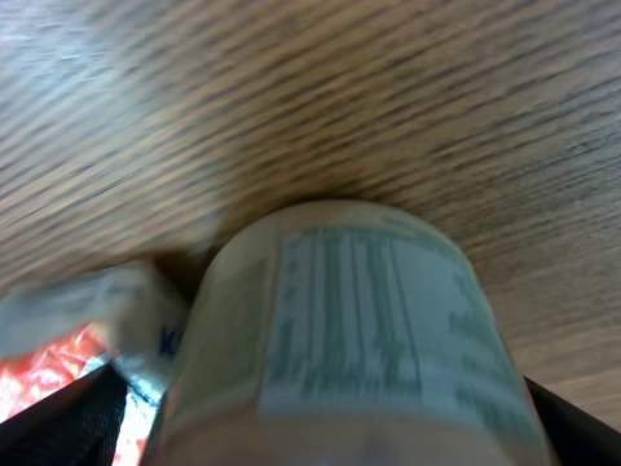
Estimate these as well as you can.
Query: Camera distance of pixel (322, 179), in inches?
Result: 3.5 in
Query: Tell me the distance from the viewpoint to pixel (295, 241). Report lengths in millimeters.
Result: 74 mm
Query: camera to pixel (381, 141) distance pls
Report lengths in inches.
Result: 3.3 in
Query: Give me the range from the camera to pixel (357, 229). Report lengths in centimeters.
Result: 7.4 cm
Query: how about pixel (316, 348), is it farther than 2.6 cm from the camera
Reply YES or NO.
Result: YES
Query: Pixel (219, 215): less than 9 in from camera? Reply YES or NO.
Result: YES
